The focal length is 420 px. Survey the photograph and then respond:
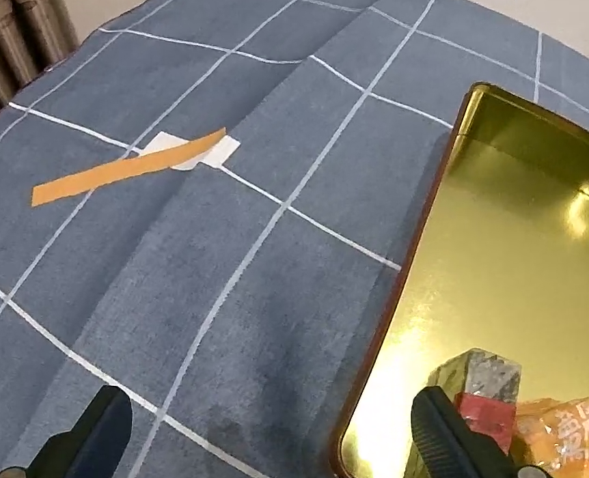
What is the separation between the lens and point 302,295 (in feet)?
0.662

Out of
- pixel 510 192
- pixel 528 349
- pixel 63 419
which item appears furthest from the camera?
pixel 510 192

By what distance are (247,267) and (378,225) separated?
0.258ft

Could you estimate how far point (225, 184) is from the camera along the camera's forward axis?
0.224 metres

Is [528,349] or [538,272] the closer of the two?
[528,349]

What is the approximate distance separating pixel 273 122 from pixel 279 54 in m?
0.103

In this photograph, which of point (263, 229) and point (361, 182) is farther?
point (361, 182)

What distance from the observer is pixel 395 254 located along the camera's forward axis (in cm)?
22.1

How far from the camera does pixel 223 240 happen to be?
20.4 cm

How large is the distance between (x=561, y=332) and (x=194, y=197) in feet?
0.701

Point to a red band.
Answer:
(488, 418)

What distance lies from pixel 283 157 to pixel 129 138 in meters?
0.110

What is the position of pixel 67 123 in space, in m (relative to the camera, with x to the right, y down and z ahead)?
(-0.170, -0.092, 0.281)

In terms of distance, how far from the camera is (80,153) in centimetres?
26.2

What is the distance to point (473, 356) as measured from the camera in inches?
6.01

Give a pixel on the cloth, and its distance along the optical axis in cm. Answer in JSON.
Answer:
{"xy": [131, 171], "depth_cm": 25.2}

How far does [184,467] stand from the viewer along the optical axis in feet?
0.505

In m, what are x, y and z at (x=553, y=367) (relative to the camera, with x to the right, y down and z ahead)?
(0.138, 0.064, 0.185)

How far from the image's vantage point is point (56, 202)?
0.786ft

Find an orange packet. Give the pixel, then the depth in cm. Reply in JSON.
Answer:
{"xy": [572, 455], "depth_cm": 13.8}
